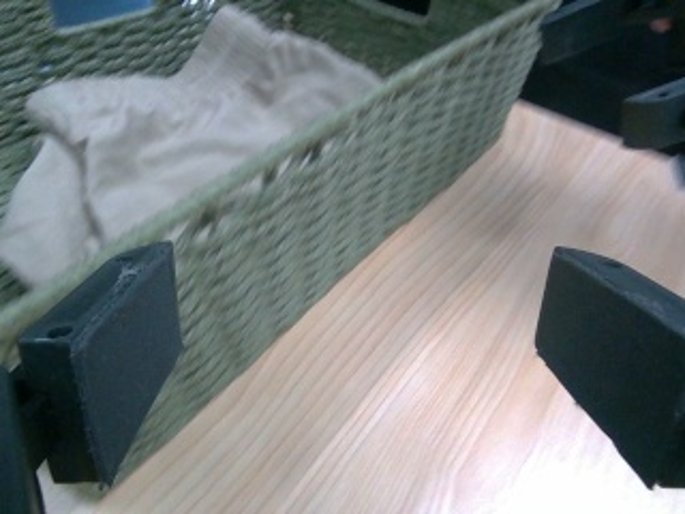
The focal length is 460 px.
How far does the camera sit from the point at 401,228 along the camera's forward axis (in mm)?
313

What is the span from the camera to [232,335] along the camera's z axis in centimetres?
19.7

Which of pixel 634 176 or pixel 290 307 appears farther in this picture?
pixel 634 176

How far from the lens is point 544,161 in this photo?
15.21 inches

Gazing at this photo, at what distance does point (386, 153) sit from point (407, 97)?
0.03 metres

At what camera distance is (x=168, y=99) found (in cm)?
31.7

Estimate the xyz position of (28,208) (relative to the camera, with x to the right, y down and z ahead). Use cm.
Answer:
(-15.4, -2.4, 21.8)

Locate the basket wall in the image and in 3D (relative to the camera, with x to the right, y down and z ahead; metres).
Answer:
(311, 202), at (-0.013, -0.023, 0.193)

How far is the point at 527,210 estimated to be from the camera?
0.34 meters

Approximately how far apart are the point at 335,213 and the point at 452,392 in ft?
0.35

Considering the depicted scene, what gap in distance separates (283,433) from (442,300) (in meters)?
0.12

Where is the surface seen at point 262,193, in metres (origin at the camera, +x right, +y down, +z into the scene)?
(-0.028, -0.022, 0.159)

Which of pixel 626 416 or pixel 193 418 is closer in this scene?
pixel 626 416

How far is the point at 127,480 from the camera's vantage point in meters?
0.19

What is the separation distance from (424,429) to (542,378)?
0.07m

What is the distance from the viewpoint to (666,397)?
0.07 meters

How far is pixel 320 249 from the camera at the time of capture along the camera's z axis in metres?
0.23

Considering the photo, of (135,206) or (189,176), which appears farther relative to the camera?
(189,176)
